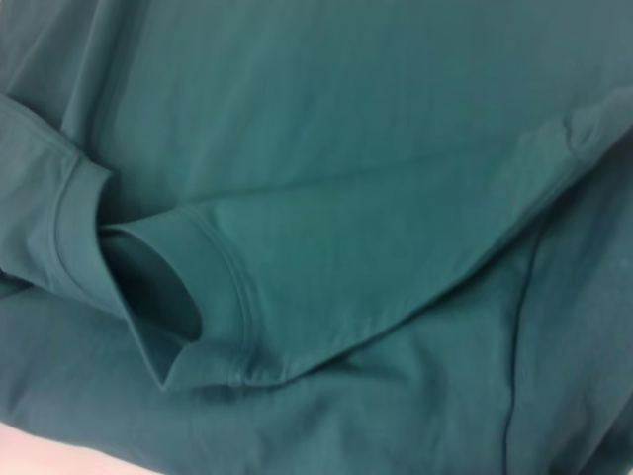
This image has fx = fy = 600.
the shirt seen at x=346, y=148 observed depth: 267 mm
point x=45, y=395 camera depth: 312 mm
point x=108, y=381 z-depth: 296 mm
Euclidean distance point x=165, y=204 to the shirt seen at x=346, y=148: 108 mm
